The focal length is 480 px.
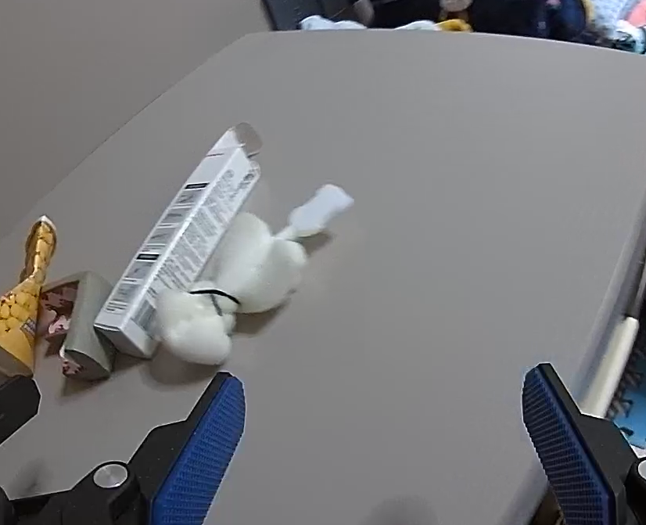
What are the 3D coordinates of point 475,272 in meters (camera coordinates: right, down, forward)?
(0.067, 0.005, 0.205)

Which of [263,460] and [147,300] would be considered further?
[147,300]

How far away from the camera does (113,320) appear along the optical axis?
22.8cm

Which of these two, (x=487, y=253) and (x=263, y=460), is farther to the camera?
(x=487, y=253)

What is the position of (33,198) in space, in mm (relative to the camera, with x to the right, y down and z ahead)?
(-309, -65, 439)

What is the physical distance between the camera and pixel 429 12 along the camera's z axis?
542mm

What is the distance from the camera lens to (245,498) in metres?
0.172

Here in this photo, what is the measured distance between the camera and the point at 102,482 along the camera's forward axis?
0.242 ft

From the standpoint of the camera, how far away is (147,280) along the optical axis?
0.782ft

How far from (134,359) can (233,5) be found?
46.9 centimetres

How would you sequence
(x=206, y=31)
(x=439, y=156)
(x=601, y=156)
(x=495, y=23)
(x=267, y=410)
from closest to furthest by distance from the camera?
(x=267, y=410) < (x=601, y=156) < (x=439, y=156) < (x=495, y=23) < (x=206, y=31)

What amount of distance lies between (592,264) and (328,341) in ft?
0.398

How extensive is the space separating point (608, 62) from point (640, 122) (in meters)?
0.078

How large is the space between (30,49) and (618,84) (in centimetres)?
51.3

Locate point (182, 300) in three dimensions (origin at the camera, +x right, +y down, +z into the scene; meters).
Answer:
(-0.066, 0.017, 0.217)

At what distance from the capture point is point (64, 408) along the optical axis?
9.32 inches

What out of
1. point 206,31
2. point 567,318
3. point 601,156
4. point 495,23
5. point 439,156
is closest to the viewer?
point 567,318

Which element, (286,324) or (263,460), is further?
(286,324)

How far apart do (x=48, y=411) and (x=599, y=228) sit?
311 mm

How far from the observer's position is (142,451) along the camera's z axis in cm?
8.6

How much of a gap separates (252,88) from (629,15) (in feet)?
2.363

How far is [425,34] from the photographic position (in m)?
0.388

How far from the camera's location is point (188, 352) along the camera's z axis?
8.30 inches
